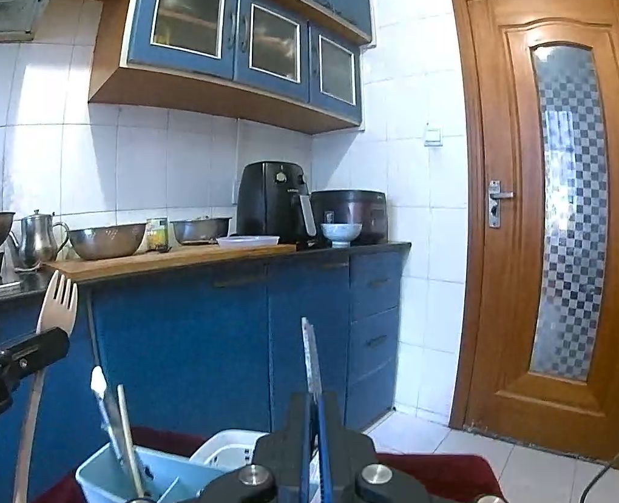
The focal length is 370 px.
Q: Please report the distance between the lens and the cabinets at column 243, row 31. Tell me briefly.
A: Its depth is about 1.105 meters.
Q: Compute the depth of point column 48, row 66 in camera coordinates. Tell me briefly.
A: About 0.889 meters.
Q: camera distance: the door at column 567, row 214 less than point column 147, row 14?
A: No
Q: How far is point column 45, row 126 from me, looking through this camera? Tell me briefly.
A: Looks like 0.919 meters.
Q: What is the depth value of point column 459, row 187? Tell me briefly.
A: I'd say 1.410 meters.
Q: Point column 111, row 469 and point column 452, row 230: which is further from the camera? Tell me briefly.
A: I think point column 452, row 230.
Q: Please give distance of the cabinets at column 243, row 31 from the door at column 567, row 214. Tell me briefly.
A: My estimate is 1.305 meters.
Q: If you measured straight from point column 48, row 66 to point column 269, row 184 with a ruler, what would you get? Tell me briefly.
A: They're about 0.891 meters apart.
